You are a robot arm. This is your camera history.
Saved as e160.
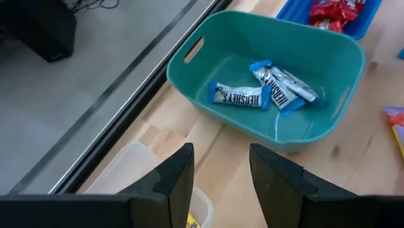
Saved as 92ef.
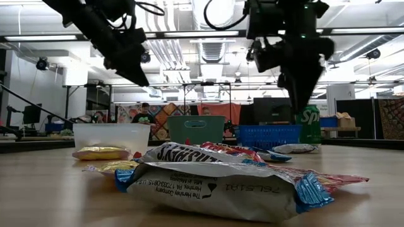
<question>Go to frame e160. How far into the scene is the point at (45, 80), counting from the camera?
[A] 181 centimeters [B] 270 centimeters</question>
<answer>A</answer>
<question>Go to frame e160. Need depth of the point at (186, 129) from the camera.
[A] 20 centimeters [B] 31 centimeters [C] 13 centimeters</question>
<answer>B</answer>
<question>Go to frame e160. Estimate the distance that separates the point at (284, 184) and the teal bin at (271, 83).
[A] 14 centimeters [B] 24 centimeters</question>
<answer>B</answer>
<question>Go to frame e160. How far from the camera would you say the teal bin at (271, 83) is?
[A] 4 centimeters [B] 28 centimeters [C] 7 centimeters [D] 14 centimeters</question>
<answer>B</answer>
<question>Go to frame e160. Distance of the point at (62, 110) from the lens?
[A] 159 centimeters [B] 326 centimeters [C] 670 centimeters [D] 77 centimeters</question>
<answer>A</answer>
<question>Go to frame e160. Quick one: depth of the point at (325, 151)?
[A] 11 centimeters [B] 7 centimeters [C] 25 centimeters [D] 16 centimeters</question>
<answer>C</answer>
